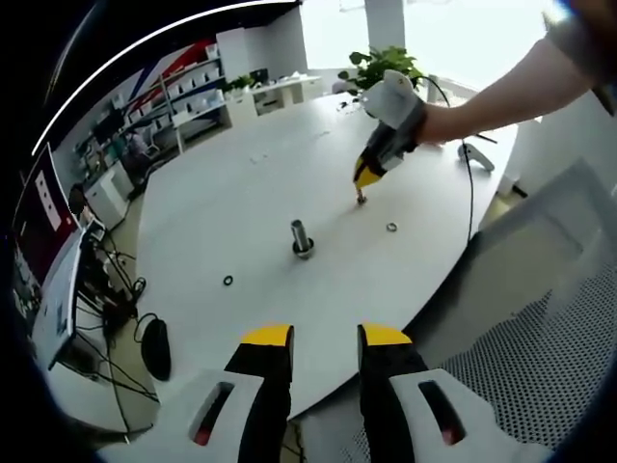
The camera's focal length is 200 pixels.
- At what distance from the camera does point (253, 293) appear?
- 29.2 cm
- What depth does the camera see point (201, 122) at?
- 371.6 cm
- What's the depth to point (172, 240)?
- 39.6 cm
- Which one is more in the foreground, point (301, 395) or point (190, 180)?
- Point (301, 395)
- Given point (173, 114) and point (443, 229), return the one closer to the camera.
- Point (443, 229)
- What distance separates point (201, 122) from point (172, 240)?
- 499.1 cm
- Now find how far point (190, 180) is from point (173, 114).
- 472.6 cm
